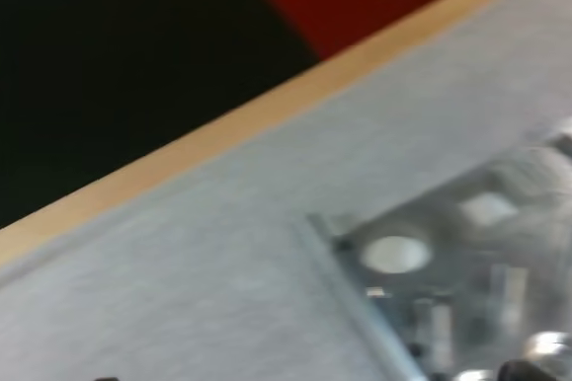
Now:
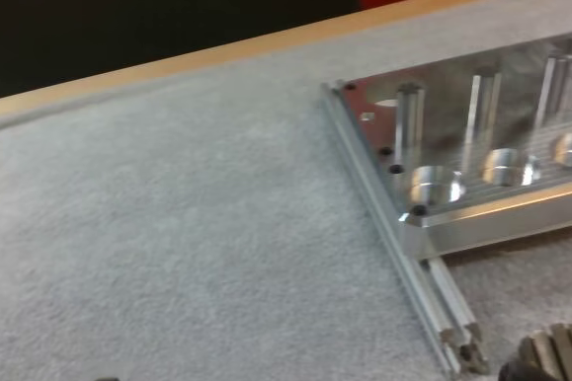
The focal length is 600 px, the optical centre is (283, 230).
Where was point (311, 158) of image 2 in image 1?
[316, 314]
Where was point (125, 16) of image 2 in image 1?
[41, 95]
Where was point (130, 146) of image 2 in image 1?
[108, 326]
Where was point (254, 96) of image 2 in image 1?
[228, 225]
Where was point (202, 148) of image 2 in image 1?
[190, 317]
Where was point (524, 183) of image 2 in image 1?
out of view
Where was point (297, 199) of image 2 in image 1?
out of view
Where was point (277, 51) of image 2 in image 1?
[235, 151]
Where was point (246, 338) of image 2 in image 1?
out of view
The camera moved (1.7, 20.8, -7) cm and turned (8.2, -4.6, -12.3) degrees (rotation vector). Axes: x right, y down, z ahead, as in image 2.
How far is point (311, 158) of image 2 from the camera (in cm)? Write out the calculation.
In image 1: (316, 314)
Lens distortion: small
Corrected for the turn = (316, 314) rotated by (-8.2, 4.6, 12.3) degrees = (337, 415)
Parallax in y = 415 − 158 = 257 px
Pixels from centre = 415 − 230 = 185 px
Depth = (focal length × move down − pixels from centre × move ahead) ÷ parallax = (600 × 20.8 − 185 × (-7)) ÷ 257 = (12480 − (-1295)) ÷ 257 = 13775 ÷ 257 = 53.6 cm
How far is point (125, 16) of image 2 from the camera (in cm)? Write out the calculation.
In image 1: (41, 95)
Lens distortion: small
Corrected for the turn = (41, 95) rotated by (-8.2, 4.6, 12.3) degrees = (124, 144)
Parallax in y = 144 − 16 = 128 px
Pixels from centre = 144 − 230 = -86 px
Depth = (focal length × move down − pixels from centre × move ahead) ÷ parallax = (600 × 20.8 − (-86) × (-7)) ÷ 128 = (12480 − 602) ÷ 128 = 11878 ÷ 128 = 92.8 cm
